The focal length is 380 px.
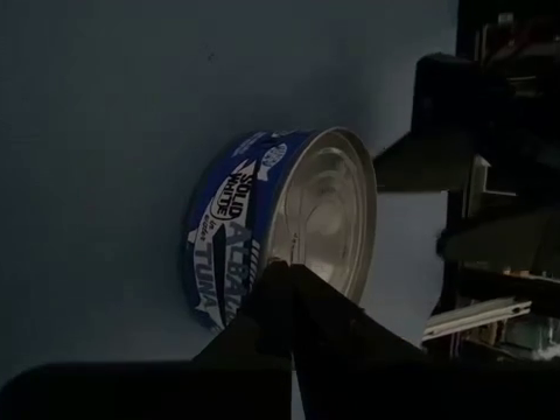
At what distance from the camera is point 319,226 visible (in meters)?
0.15

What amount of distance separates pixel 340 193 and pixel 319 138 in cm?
3.2

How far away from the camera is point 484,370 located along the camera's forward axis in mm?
37

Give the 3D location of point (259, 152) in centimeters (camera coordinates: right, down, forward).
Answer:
(-0.7, -1.9, 12.6)

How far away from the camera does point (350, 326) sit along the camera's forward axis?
0.222 feet

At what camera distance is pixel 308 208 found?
13.9cm

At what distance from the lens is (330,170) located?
14.5 centimetres

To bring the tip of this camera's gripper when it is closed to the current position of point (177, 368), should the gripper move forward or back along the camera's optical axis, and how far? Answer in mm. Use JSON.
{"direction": "back", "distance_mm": 75}

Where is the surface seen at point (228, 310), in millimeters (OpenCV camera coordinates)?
(-17, 32, 120)

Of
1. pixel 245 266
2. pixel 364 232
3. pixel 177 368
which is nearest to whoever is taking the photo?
pixel 177 368

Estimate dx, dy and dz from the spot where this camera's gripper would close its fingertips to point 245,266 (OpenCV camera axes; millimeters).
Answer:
(-14, -3, 4)

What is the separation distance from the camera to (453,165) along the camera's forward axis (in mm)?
181

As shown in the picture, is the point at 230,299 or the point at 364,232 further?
the point at 364,232

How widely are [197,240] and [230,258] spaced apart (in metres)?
0.01

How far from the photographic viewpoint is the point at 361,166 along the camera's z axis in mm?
158

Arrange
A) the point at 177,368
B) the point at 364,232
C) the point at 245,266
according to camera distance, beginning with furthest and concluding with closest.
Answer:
the point at 364,232, the point at 245,266, the point at 177,368

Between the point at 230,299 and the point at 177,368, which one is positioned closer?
the point at 177,368

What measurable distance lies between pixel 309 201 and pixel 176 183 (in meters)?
0.05

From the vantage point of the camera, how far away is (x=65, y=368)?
34 millimetres

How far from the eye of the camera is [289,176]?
11.5cm

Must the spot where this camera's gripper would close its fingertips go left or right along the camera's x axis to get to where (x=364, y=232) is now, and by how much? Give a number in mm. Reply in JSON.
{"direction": "right", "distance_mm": 33}

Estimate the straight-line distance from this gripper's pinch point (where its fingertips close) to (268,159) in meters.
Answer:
0.04

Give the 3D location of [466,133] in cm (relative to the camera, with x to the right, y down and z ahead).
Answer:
(8.5, -3.5, 17.8)

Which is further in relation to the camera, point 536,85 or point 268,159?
point 536,85

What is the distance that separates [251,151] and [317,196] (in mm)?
31

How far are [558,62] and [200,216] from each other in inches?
6.57

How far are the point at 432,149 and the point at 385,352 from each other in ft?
0.46
